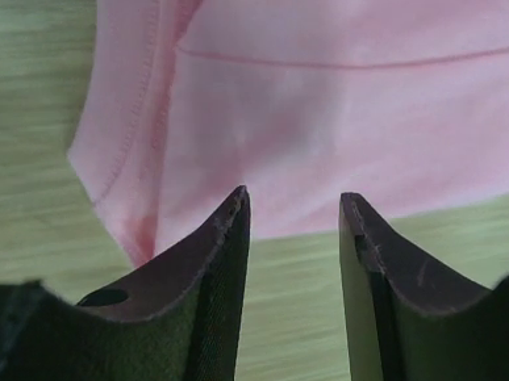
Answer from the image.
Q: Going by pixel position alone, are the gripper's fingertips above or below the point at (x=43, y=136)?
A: Below.
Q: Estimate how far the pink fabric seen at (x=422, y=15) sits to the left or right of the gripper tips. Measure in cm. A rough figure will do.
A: 4 centimetres right.
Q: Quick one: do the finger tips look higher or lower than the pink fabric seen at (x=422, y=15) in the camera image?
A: Lower.
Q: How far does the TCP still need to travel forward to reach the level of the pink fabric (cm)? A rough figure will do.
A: 4 centimetres.
